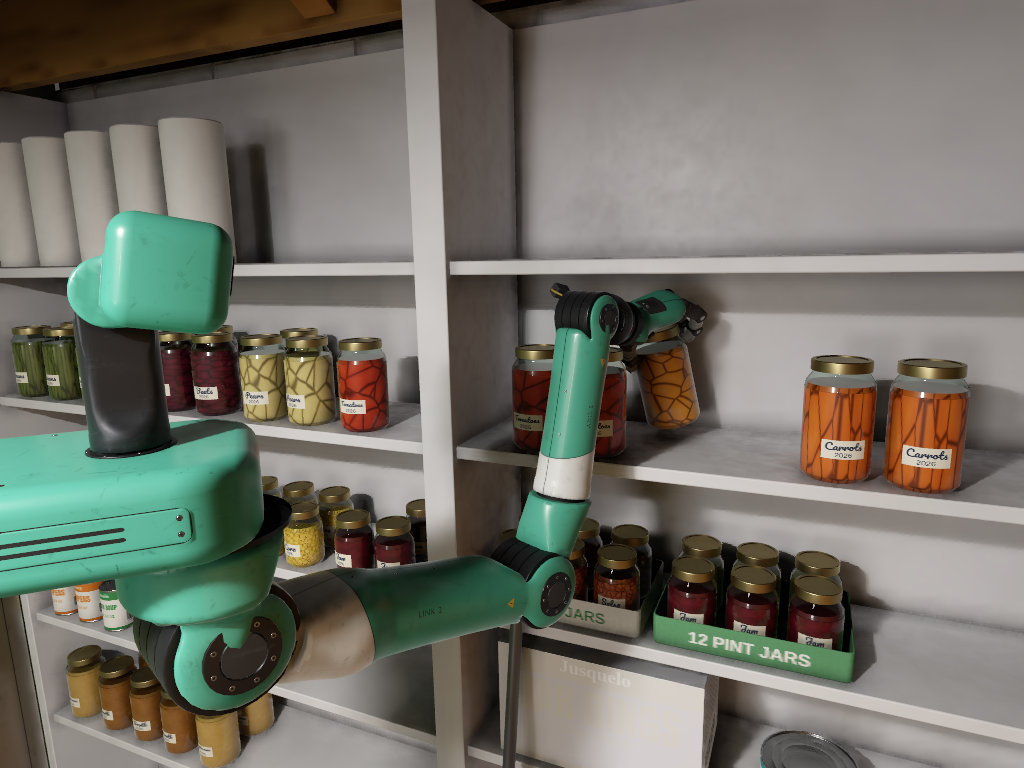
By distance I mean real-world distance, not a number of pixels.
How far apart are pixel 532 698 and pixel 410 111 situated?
1014 millimetres

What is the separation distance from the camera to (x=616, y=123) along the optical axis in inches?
47.37

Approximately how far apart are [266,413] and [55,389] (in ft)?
2.08

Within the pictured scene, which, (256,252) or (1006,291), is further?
(256,252)

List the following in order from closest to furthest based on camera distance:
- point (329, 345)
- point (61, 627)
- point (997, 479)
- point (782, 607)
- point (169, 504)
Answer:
point (169, 504), point (997, 479), point (782, 607), point (329, 345), point (61, 627)

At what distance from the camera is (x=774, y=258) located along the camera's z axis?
88.6 cm

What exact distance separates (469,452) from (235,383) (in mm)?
594

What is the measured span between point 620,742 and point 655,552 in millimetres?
348

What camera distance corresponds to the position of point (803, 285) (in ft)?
3.71

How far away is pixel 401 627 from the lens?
0.71 metres

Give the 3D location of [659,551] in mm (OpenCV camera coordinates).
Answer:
(291, 330, 1321)

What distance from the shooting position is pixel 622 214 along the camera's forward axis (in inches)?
48.38

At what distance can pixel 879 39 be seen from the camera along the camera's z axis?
1.02 m

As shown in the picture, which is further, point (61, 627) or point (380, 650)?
point (61, 627)

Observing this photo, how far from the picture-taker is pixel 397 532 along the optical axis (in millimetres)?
1261

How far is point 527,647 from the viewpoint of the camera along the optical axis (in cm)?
117.8

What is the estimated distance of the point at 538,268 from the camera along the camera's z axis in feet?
3.35

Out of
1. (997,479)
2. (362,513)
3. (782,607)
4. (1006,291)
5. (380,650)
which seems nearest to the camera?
(380,650)

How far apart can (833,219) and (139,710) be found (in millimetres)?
1911

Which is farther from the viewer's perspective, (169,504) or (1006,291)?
(1006,291)

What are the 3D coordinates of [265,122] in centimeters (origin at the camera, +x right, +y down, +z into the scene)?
(-55.6, -59.0, 151.1)

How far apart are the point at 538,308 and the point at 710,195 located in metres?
0.38

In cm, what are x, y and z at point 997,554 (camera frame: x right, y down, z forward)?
(78.8, 27.7, 108.7)
